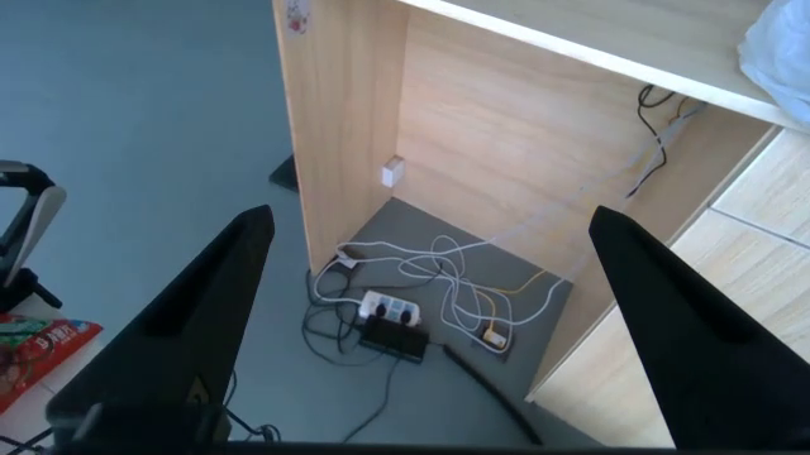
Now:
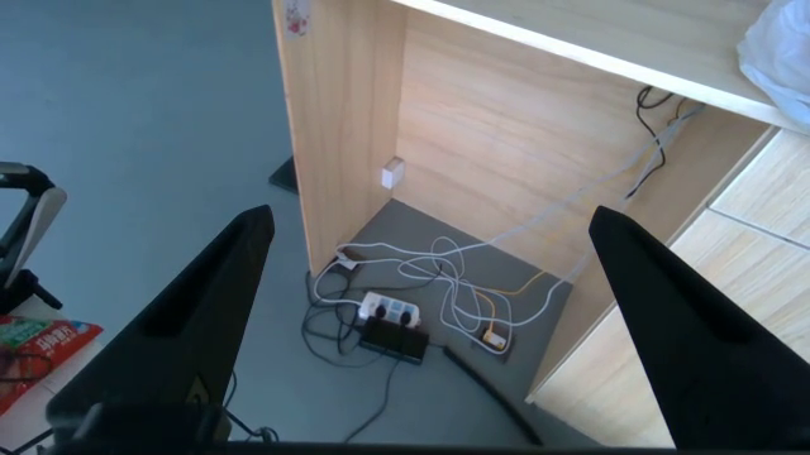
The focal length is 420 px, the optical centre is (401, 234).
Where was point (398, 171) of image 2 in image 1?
[398, 169]
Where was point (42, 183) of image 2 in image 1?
[42, 182]
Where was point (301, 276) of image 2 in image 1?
[302, 274]
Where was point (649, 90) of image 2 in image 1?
[651, 89]
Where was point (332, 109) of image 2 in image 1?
[332, 107]
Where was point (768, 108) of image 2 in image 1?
[770, 107]
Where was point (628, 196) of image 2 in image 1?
[628, 195]
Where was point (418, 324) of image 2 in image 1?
[418, 322]
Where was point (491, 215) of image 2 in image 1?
[492, 214]
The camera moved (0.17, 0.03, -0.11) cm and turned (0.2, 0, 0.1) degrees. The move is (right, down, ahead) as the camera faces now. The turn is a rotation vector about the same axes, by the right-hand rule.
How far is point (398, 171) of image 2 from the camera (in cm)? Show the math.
Same point in image 1: (398, 169)
Lens distortion: small
Without the rotation = (398, 169) rotated by (-0.2, 0, -0.1) degrees = (398, 171)
Parallax in x = 398 - 398 = 0 px, too small to triangulate
Estimated depth ≈ 142.7 cm
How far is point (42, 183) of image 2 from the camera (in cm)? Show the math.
Same point in image 1: (42, 182)
Lens distortion: small
Without the rotation = (42, 182) rotated by (-0.2, 0, -0.1) degrees = (42, 184)
Parallax in y = 184 - 183 = 1 px, too small to triangulate
Estimated depth ≈ 47.6 cm
